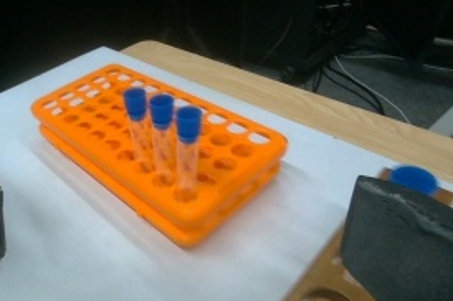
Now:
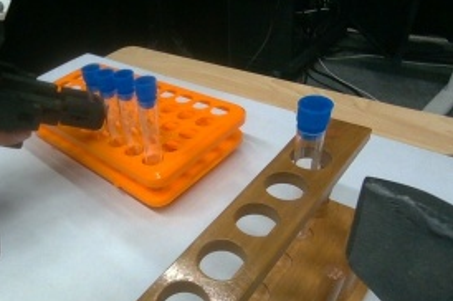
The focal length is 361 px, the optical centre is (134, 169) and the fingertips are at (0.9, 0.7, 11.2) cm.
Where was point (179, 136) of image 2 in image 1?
[214, 166]
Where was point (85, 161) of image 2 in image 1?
[102, 180]
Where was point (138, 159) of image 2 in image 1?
[168, 192]
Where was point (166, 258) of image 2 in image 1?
out of view
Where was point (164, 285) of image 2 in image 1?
out of view
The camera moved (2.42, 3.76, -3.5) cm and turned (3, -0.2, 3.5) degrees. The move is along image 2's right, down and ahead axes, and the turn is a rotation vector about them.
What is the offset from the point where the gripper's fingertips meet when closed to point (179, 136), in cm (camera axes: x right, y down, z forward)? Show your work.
Match in image 1: (214, 166)
Lens distortion: small
Corrected for the turn = (214, 166) rotated by (-3, 0.2, -3.5) degrees = (216, 180)
Shift in y = 180 − 136 = 44 px
Pixels from centre = 180 − 169 = 11 px
Depth = (focal length × move down − pixels from centre × move ahead) ÷ shift = (361 × 3.76 − 11 × (-3.5)) ÷ 44 = (1357.36 − (-38.5)) ÷ 44 = 1395.86 ÷ 44 = 31.7 cm
Right of the camera = (x − centre x) × depth ÷ focal length = (179 − 134) × 31.7 ÷ 361 = 4.0 cm
Down from the camera = (y − centre y) × depth ÷ focal length = (136 − 169) × 31.7 ÷ 361 = -2.9 cm
From the fingertips = (right, down, depth) − fingertips = (4.0, -2.9, 31.7) − (0.9, 0.7, 11.2) = (3.1, -3.6, 20.5) cm
Between the fingers? no
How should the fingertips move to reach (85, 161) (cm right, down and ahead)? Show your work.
Match in image 1: (102, 180)
Lens distortion: small
Corrected for the turn = (102, 180) rotated by (-3, 0.2, -3.5) degrees = (104, 201)
Shift in y = 201 − 161 = 40 px
Pixels from centre = 201 − 169 = 32 px
Depth = (focal length × move down − pixels from centre × move ahead) ÷ shift = (361 × 3.76 − 32 × (-3.5)) ÷ 40 = (1357.36 − (-112)) ÷ 40 = 1469.36 ÷ 40 = 36.7 cm
Right of the camera = (x − centre x) × depth ÷ focal length = (85 − 134) × 36.7 ÷ 361 = -5.0 cm
Down from the camera = (y − centre y) × depth ÷ focal length = (161 − 169) × 36.7 ÷ 361 = -0.8 cm
From the fingertips = (right, down, depth) − fingertips = (-5.0, -0.8, 36.7) − (0.9, 0.7, 11.2) = (-5.9, -1.5, 25.5) cm
Between the fingers? no
